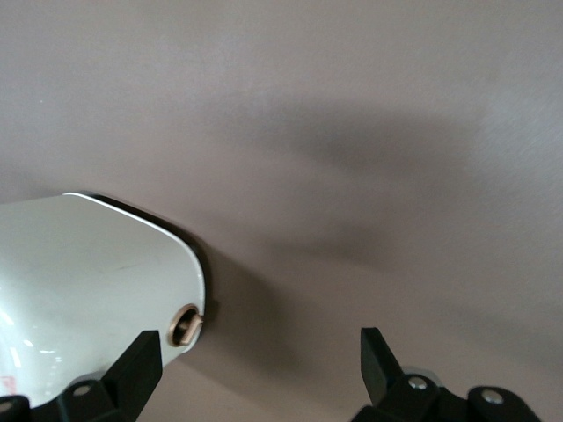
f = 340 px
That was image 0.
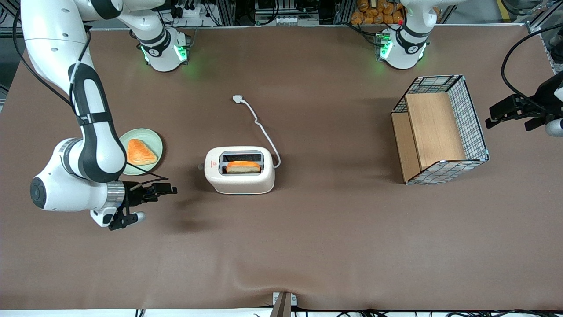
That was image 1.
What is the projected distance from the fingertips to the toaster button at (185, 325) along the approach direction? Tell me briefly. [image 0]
That'd be 0.143m.
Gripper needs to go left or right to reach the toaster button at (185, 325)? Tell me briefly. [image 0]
Easy: left.
